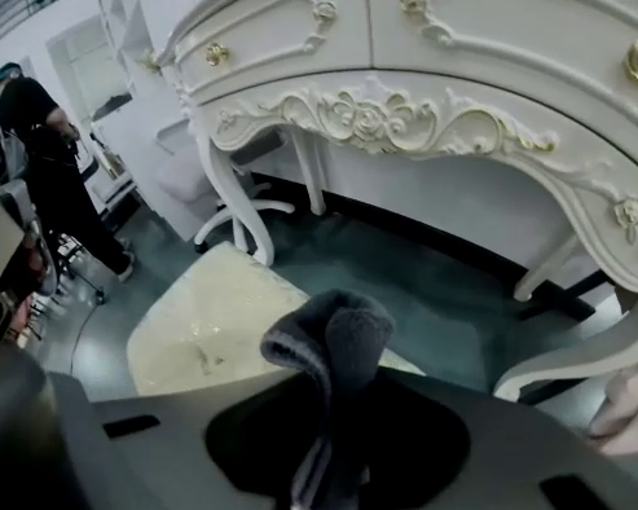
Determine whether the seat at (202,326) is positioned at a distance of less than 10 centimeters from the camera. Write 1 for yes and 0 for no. 0
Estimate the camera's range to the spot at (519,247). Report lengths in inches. That's 18.1 inches.
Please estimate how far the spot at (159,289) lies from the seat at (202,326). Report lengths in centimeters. Straight line: 103.1 centimeters.
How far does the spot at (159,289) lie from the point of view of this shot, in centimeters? Roughly 92.1 centimeters.
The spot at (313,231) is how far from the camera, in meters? Estimated at 0.925 meters.
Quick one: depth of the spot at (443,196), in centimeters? 56.7 centimeters, roughly.
